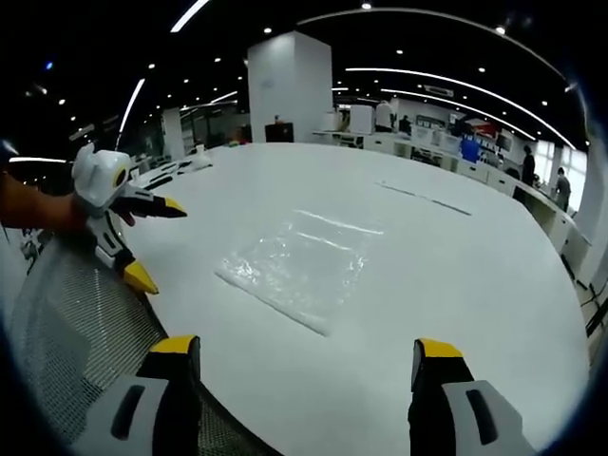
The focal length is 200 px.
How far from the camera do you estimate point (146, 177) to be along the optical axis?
87.0 centimetres

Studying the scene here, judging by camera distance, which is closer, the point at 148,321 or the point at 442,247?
the point at 148,321

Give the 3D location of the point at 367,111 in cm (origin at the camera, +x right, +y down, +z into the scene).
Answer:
(71.5, -149.0, 186.9)

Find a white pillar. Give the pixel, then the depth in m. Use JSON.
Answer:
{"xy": [290, 90], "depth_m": 1.985}

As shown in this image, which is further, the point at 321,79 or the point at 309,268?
the point at 321,79

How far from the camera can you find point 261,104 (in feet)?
7.24

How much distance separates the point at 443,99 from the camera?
3.52 m

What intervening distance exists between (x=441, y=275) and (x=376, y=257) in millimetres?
102

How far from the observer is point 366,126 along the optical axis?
6.492ft

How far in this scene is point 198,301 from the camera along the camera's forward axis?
0.690 feet

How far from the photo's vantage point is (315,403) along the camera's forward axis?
0.12m

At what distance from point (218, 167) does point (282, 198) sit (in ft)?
1.63

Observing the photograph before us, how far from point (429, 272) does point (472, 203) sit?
1.462ft

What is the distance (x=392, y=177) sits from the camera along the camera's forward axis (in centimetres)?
60.6

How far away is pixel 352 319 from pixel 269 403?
0.12m

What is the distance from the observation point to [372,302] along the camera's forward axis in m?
0.21

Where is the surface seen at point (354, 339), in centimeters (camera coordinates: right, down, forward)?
(4.8, 9.5, 17.3)

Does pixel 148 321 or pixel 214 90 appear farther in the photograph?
pixel 214 90
